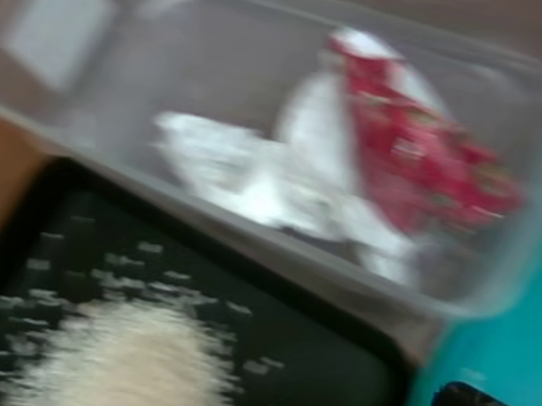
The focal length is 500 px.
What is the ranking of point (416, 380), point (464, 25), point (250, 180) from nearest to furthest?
1. point (416, 380)
2. point (250, 180)
3. point (464, 25)

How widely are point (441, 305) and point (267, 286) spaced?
0.130 metres

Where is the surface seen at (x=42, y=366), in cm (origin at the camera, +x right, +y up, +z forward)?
(-15.3, -11.0, 31.3)

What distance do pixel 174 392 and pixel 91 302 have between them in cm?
8.5

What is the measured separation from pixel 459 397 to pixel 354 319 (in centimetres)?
17.1

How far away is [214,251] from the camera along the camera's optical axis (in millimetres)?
313

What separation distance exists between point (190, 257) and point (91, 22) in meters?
0.198

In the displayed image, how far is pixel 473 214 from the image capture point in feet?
0.768

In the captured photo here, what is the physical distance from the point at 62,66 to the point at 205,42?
10.9 centimetres

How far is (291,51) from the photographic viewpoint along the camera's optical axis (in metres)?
0.361

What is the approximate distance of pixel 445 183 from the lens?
9.58 inches

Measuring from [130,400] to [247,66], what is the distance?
9.46 inches

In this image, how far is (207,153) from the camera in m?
0.268

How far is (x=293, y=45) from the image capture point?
36.2 centimetres

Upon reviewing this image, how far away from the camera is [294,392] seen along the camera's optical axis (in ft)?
0.925

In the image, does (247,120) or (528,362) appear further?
(247,120)

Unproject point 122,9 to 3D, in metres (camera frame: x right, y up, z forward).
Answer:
(-0.118, 0.154, 0.391)

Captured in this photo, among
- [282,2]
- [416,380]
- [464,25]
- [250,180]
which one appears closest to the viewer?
[416,380]

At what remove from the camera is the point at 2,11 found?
1.022ft

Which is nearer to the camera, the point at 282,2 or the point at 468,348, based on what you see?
the point at 468,348

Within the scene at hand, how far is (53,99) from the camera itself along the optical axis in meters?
0.359

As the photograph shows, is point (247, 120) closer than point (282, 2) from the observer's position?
Yes

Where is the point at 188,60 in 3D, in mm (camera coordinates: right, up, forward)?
(-63, 107, 378)
